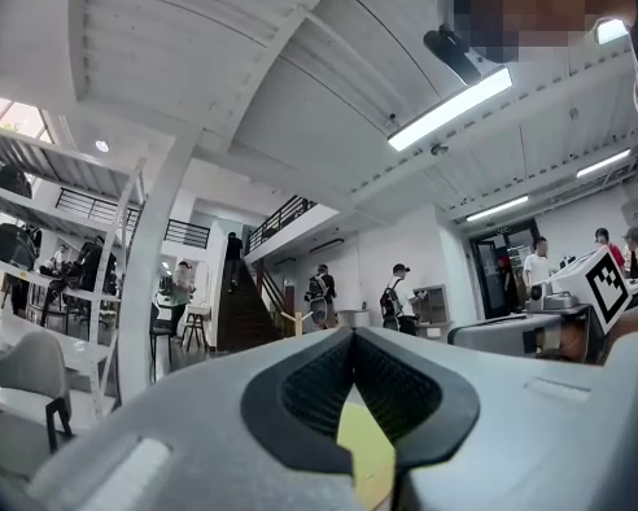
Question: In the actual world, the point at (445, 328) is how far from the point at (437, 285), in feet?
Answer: 2.5 ft.

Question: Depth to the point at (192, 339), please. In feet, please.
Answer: 12.3 ft.

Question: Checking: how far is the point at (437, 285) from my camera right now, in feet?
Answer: 9.9 ft.

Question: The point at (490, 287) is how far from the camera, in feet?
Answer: 14.3 ft.

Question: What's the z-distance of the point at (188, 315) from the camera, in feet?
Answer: 12.2 ft.

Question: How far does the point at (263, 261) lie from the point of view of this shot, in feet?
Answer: 21.8 ft.

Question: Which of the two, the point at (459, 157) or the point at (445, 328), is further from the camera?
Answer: The point at (445, 328).

